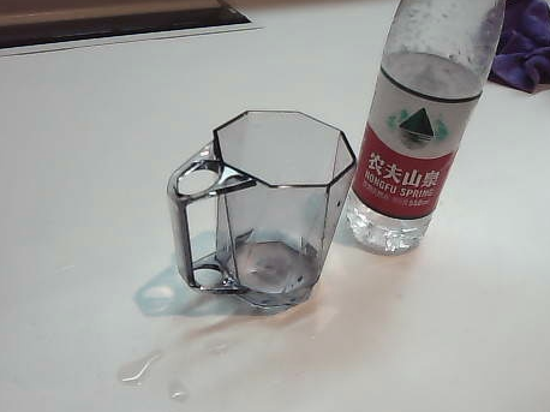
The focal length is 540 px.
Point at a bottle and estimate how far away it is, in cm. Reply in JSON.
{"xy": [447, 22], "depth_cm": 29.7}
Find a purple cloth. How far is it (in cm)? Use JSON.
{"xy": [530, 58], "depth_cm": 66.1}
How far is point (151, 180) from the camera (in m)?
0.426
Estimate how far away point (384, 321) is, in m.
0.357
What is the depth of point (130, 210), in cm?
39.6
